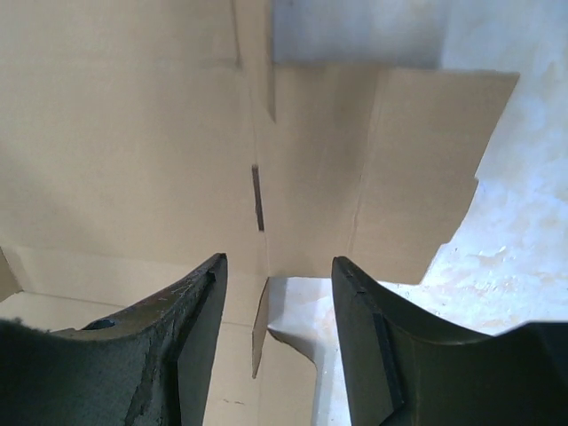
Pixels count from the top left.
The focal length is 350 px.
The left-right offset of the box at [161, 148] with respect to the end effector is 8.4 cm left.
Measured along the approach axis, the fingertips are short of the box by 11.6 cm.
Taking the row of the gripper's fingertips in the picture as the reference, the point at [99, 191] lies above it.
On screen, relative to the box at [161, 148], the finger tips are lower.
